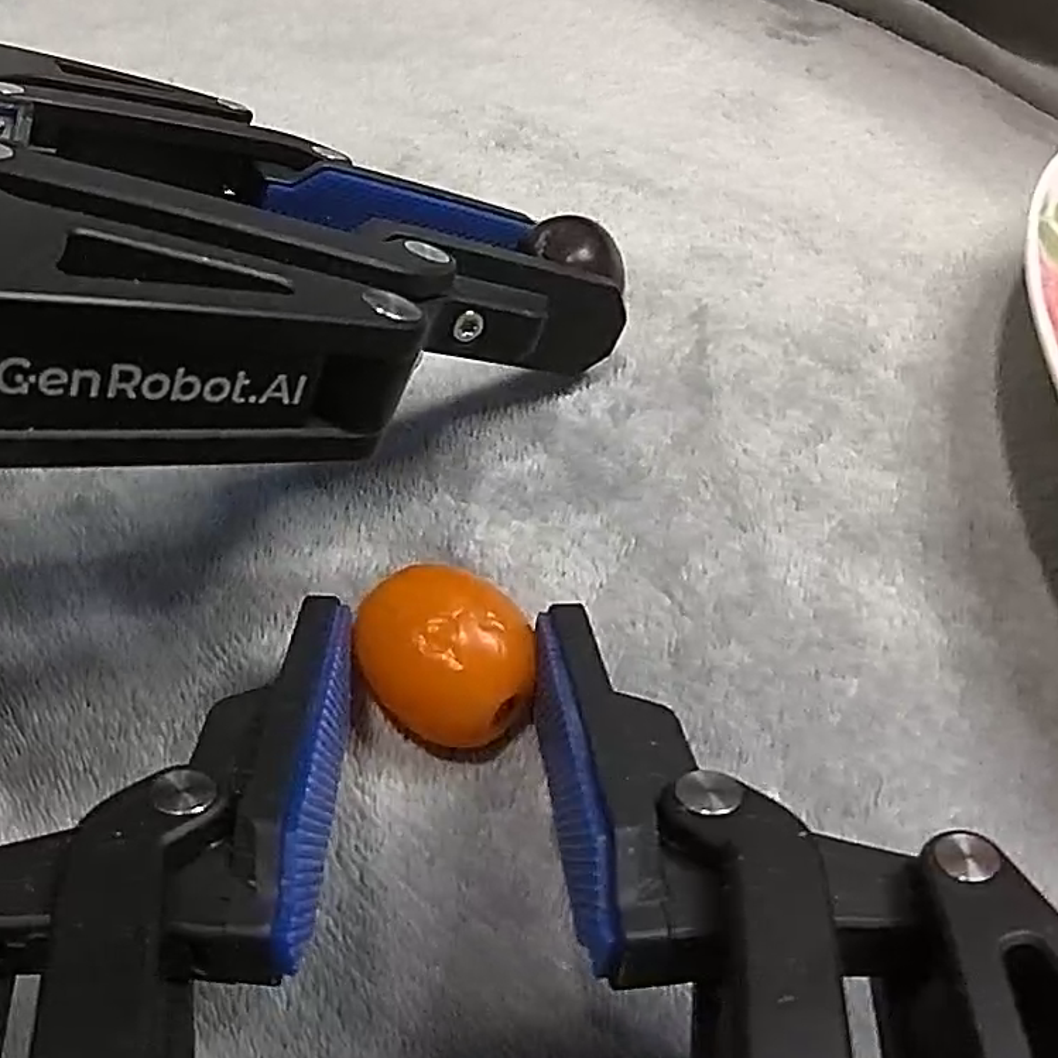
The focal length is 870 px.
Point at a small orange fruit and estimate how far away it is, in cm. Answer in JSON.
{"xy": [442, 656], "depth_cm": 11.6}
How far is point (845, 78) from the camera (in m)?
0.217
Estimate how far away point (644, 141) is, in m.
0.205
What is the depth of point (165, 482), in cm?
15.6
